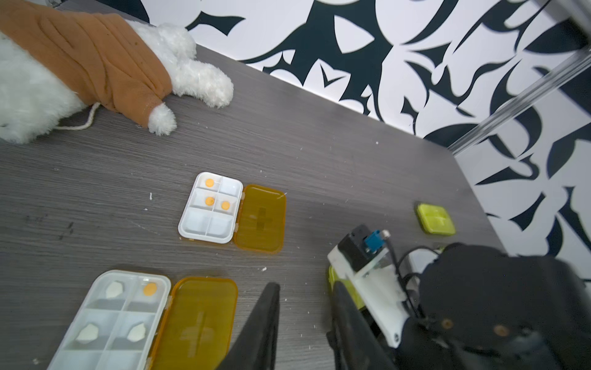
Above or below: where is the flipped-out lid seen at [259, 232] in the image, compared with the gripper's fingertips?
In the image, the flipped-out lid seen at [259, 232] is above the gripper's fingertips.
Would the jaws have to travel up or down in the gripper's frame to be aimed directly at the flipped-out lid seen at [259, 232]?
It's down in the gripper's frame.
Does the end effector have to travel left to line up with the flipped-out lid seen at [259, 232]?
Yes
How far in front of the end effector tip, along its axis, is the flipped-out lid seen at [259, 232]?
It's 18.0cm.
